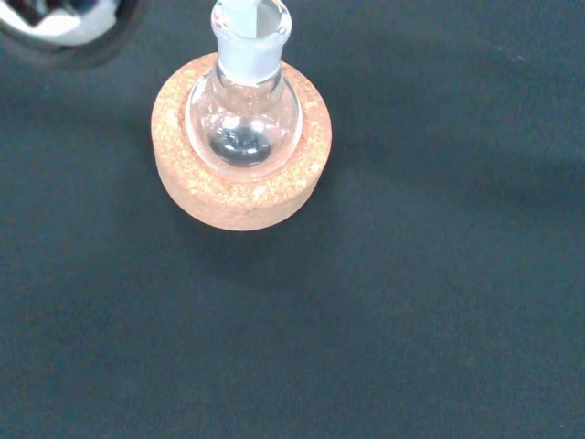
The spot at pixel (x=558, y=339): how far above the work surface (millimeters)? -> 0
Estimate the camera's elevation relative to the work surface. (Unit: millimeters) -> 242
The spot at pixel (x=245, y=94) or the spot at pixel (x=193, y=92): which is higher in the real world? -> spot at pixel (x=245, y=94)
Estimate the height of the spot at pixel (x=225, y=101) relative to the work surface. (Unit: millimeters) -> 54
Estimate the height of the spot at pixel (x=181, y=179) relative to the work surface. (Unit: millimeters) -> 29
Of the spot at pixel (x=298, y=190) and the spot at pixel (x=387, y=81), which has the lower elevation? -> spot at pixel (x=387, y=81)
